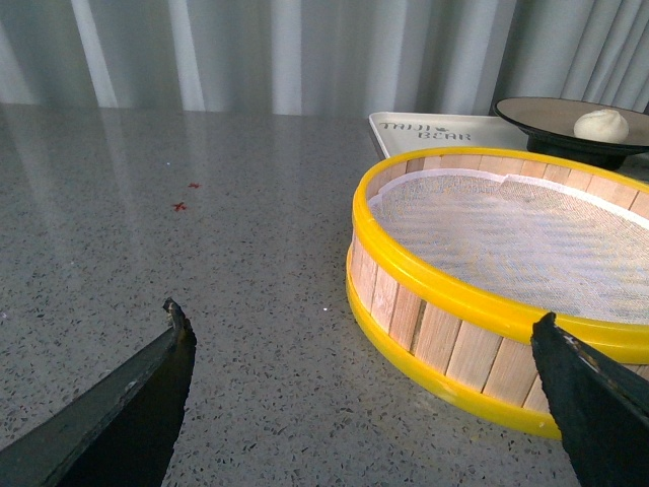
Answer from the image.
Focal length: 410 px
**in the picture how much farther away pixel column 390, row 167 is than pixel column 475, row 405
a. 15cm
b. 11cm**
b

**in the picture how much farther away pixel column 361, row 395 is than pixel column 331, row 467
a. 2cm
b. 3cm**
b

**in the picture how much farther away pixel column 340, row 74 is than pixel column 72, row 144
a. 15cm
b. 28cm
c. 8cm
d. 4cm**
a

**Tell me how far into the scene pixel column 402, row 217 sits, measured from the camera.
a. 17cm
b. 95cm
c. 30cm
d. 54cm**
c

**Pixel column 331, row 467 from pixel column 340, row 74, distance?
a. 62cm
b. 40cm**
a

